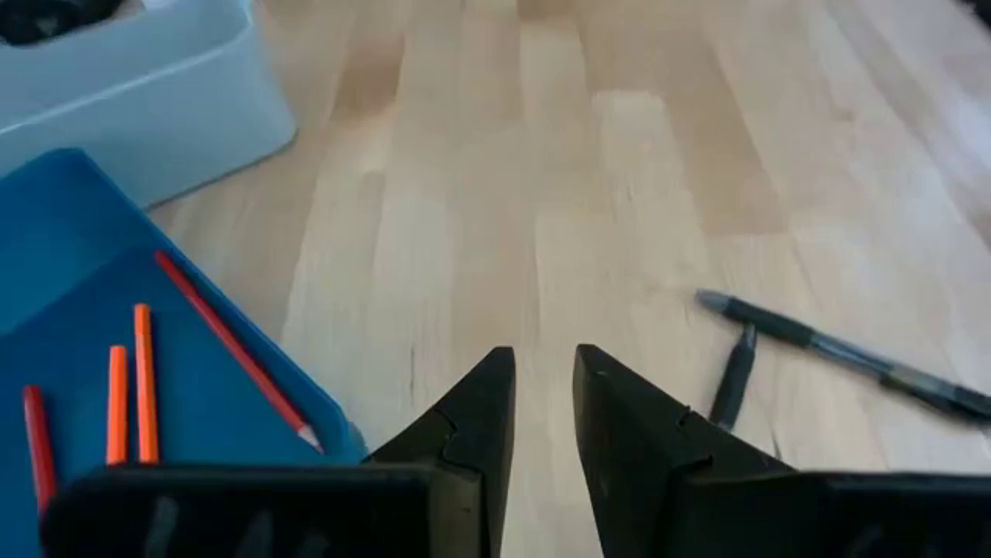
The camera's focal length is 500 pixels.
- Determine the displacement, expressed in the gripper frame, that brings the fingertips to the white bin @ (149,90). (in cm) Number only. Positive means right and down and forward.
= -20.4, -6.2, +19.6
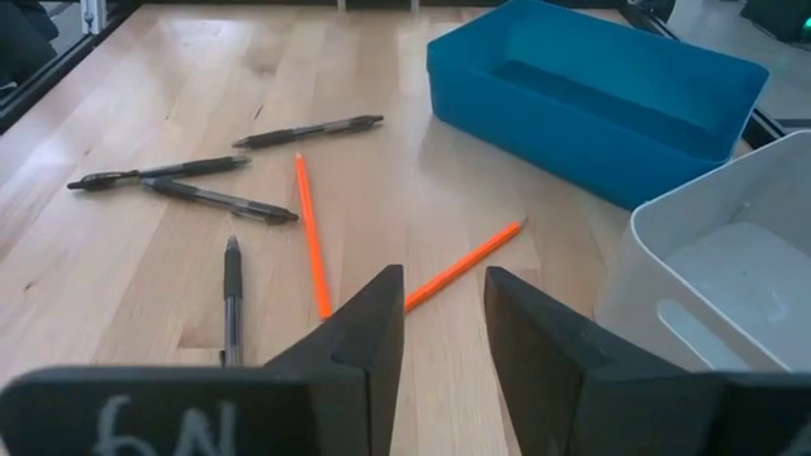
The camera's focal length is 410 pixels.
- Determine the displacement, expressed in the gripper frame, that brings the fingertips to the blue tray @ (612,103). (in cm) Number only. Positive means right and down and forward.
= +21.3, -2.6, +36.2
